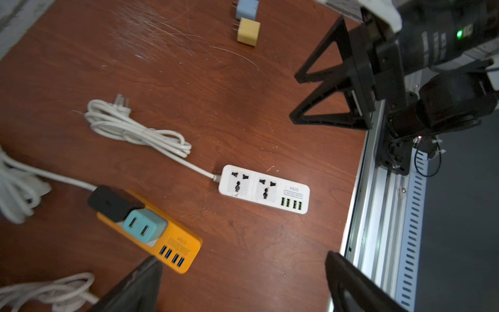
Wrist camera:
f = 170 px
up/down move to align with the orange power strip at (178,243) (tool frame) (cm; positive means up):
-14.5
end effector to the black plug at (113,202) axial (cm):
11.6
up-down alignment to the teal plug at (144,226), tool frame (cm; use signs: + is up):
-8.9
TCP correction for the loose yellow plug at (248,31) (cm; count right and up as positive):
[0.4, 14.7]
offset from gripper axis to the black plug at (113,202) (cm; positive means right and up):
[-17.3, -6.3]
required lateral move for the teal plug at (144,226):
left
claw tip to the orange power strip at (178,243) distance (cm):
21.9
